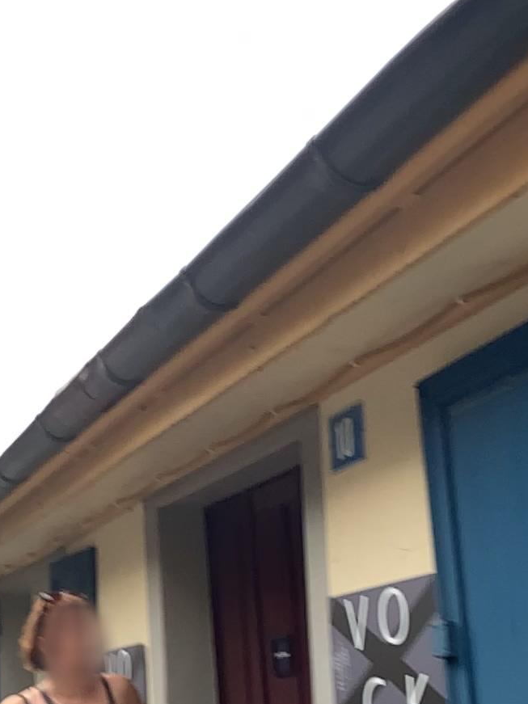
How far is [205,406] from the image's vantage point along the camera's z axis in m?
3.74

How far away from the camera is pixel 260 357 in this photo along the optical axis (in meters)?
3.21

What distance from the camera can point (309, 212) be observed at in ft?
8.51

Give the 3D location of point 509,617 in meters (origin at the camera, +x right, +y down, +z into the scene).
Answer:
(0.50, 0.54, 2.61)

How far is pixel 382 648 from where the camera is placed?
3139 mm

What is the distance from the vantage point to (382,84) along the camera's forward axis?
2226 millimetres

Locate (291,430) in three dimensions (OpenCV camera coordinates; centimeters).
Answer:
(8, 23, 387)

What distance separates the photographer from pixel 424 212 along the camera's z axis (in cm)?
249

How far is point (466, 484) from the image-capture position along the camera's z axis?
2816 mm

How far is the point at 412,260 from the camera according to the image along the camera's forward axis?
256 centimetres

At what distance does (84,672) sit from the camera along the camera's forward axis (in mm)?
3625
